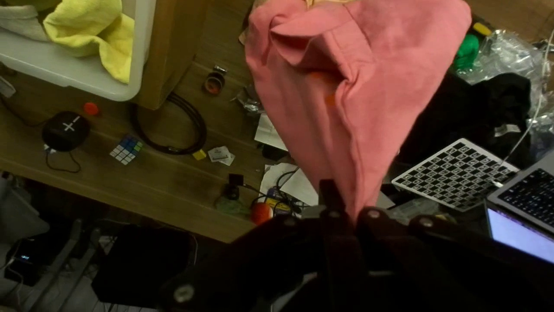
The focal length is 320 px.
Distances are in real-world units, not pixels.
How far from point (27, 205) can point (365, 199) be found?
77.56 inches

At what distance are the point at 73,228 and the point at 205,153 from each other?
210.2cm

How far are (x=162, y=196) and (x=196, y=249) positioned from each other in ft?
4.884

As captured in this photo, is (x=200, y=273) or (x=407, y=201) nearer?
(x=200, y=273)

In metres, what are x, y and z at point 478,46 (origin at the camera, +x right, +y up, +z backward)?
(0.421, 0.235, -0.670)

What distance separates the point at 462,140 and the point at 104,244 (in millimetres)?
2607

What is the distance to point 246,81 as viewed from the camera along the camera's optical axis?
79.4cm

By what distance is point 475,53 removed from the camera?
2.177 ft

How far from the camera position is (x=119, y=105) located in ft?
2.862

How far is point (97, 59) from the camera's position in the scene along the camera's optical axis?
45.2 centimetres

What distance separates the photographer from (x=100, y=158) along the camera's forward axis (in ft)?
3.311

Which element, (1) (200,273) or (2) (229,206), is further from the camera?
(2) (229,206)

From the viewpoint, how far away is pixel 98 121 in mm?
913

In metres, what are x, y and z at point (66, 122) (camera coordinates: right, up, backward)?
(-0.567, 0.094, -0.852)

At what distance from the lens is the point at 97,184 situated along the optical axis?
1.085 m

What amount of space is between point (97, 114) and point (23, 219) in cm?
111.8

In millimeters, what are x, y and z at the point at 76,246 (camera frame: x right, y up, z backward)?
(-1605, -708, -2530)

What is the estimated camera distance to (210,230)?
3.897 ft

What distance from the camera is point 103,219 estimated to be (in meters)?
2.406

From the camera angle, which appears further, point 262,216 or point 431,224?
point 262,216

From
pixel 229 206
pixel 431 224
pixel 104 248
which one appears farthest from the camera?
pixel 104 248

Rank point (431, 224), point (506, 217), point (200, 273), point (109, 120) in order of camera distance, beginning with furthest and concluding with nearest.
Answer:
point (109, 120)
point (506, 217)
point (431, 224)
point (200, 273)

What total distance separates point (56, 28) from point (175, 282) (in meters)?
0.436
